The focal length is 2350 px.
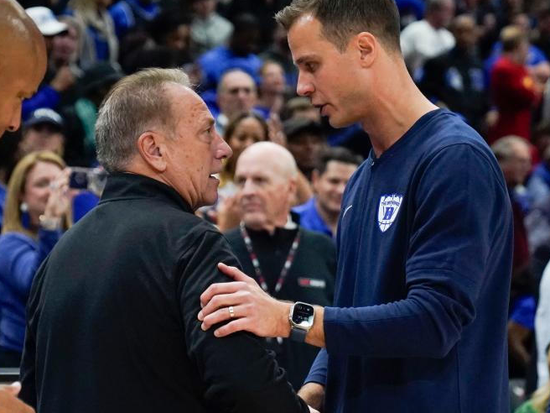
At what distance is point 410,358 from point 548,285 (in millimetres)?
7450

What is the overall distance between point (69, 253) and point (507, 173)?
13.9 metres

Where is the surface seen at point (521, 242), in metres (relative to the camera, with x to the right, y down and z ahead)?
(1.87, 0.27, 17.76)

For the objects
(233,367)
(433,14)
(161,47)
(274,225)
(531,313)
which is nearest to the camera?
(233,367)

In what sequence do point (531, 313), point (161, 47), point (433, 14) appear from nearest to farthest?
point (531, 313), point (161, 47), point (433, 14)

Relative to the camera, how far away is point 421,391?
593cm

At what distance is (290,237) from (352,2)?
19.1 ft

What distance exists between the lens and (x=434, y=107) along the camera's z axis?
252 inches

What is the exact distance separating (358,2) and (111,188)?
2.79 feet

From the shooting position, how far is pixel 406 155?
616 centimetres

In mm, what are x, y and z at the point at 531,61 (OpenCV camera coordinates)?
(3126, -1765, 28692)

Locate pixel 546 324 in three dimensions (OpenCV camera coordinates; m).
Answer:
(1.54, 0.67, 13.33)

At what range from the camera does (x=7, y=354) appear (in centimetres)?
1199

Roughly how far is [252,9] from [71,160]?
29.9 ft

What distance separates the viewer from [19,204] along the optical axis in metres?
12.5

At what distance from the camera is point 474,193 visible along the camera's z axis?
580 centimetres

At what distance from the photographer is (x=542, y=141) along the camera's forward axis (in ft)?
79.8

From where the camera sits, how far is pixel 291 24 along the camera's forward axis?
20.9 feet

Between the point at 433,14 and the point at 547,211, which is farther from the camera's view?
the point at 433,14

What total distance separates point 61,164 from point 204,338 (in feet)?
25.0

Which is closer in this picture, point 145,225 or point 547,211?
point 145,225

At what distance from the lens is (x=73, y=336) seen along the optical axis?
5.72 metres

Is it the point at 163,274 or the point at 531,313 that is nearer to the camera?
the point at 163,274
